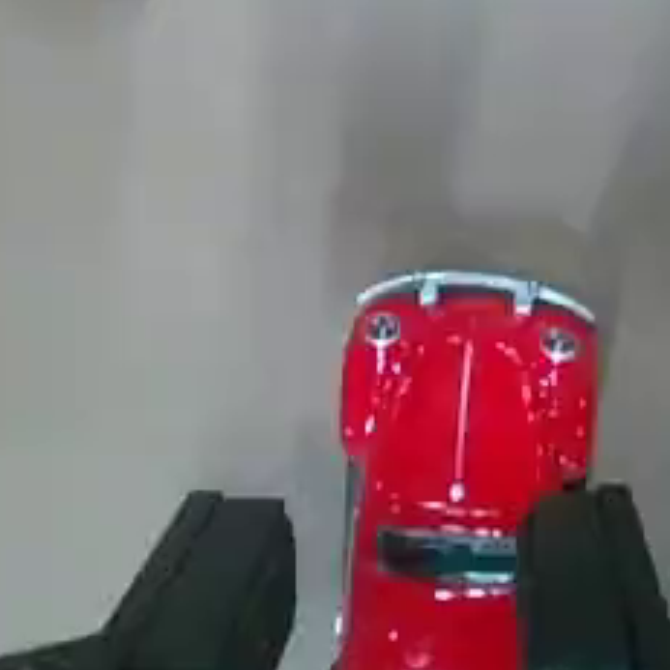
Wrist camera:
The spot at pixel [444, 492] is 0.041 m above the work surface.
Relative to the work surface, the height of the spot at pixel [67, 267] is 0.000 m.
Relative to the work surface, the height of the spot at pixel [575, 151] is 0.000 m.
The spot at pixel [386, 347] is 0.030 m above the work surface.
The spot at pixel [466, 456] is 0.040 m above the work surface.
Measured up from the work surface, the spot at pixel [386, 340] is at 0.029 m.
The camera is 0.208 m above the work surface.
